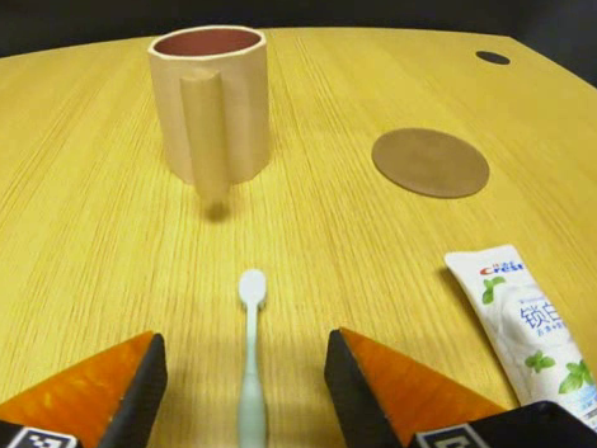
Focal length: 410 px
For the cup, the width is 63 mm.
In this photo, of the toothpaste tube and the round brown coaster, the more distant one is the round brown coaster.
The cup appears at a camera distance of 201 mm.
